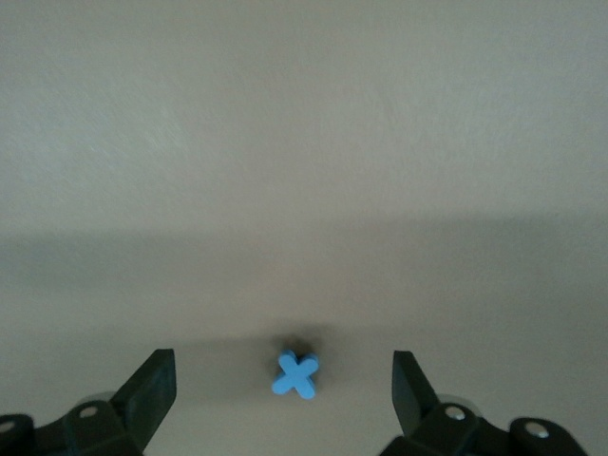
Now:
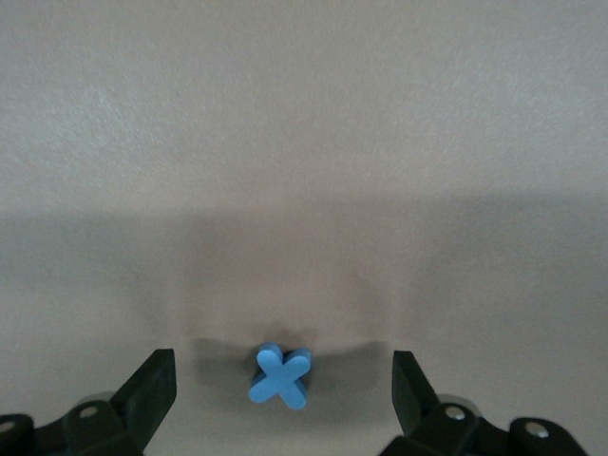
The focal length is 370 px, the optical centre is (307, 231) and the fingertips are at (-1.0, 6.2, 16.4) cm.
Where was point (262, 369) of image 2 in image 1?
[282, 368]
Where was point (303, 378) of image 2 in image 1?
[313, 375]
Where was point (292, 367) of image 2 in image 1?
[304, 367]
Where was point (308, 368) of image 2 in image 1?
[317, 367]
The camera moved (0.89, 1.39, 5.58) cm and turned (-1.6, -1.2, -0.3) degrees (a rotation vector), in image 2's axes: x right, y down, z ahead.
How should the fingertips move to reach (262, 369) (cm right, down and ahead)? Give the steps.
Match in image 1: (282, 368)
Lens distortion: small
With the camera's turn undone = (282, 368) rotated by (1.6, 1.2, 0.3) degrees = (289, 356)
Disparity in x = 289 - 262 = 27 px
Pixels from centre = 289 - 307 = -18 px
Depth = (focal length · move right - pixels from centre · move ahead) / disparity = (370 · 0.89 - (-18) · 5.58) / 27 = (329.3 - (-100.44)) / 27 = 429.74 / 27 = 15.9 cm
Right of the camera = (x - centre x) · depth / focal length = (262 - 307) · 15.9 / 370 = -1.9 cm
Down from the camera = (y - centre y) · depth / focal length = (369 - 231) · 15.9 / 370 = 5.9 cm
Offset = (right, down, depth) - fingertips = (-1.9, 5.9, 15.9) - (-1.0, 6.2, 16.4) = (-0.9, -0.3, -0.5) cm
If I closed now, would that point be between the fingertips? yes
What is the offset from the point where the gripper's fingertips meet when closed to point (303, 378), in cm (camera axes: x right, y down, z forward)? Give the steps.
Match in image 1: (313, 375)
Lens distortion: small
With the camera's turn undone = (313, 375) rotated by (1.6, 1.2, 0.3) degrees = (320, 363)
Disparity in x = 320 - 303 = 17 px
Pixels from centre = 320 - 307 = 13 px
Depth = (focal length · move right - pixels from centre · move ahead) / disparity = (370 · 0.89 - 13 · 5.58) / 17 = (329.3 - 72.54) / 17 = 256.76 / 17 = 15.1 cm
Right of the camera = (x - centre x) · depth / focal length = (303 - 307) · 15.1 / 370 = -0.2 cm
Down from the camera = (y - centre y) · depth / focal length = (378 - 231) · 15.1 / 370 = 6.0 cm
Offset = (right, down, depth) - fingertips = (-0.2, 6.0, 15.1) - (-1.0, 6.2, 16.4) = (0.8, -0.2, -1.3) cm
If I closed now, would that point be between the fingertips? yes
